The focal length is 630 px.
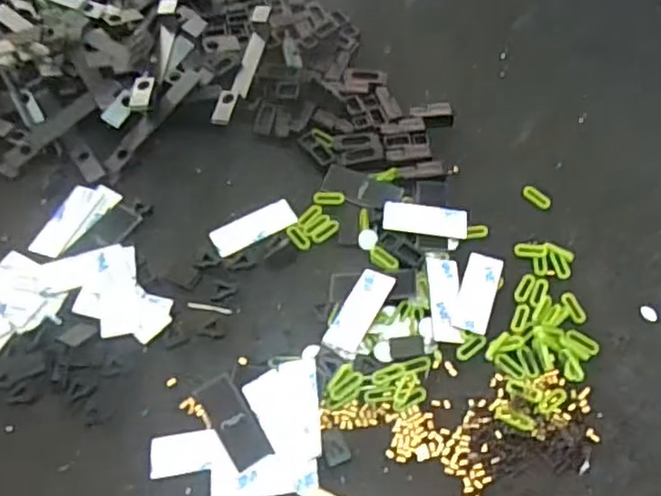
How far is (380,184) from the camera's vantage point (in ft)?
1.313

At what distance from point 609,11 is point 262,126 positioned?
0.953 ft

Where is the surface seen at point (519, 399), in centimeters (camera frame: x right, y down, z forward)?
(10.0, 8.0, 32.6)

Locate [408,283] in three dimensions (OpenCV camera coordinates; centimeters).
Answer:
(4.6, 2.1, 36.5)

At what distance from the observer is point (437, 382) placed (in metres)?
0.336

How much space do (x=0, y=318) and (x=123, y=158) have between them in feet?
0.389

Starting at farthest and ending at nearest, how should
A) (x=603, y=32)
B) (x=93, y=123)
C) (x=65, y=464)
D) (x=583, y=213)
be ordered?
(x=603, y=32) → (x=93, y=123) → (x=583, y=213) → (x=65, y=464)

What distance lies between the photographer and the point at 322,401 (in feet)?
1.088

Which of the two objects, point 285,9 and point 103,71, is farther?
point 285,9

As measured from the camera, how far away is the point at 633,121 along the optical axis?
1.400 ft

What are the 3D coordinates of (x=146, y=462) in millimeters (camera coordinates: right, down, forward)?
(-90, 107, 326)

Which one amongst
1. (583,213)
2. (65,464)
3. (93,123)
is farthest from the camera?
(93,123)

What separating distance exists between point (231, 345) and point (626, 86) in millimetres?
332

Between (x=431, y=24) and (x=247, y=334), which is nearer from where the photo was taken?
(x=247, y=334)

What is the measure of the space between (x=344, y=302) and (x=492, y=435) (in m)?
0.108

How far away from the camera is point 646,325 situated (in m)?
0.345

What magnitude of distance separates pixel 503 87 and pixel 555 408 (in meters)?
0.235

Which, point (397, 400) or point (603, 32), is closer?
point (397, 400)

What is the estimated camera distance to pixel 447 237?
378mm

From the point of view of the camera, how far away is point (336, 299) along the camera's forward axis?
36.3 cm

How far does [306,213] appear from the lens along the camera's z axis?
39.6 cm

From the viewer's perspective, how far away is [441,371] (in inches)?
13.33

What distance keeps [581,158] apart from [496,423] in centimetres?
19.4
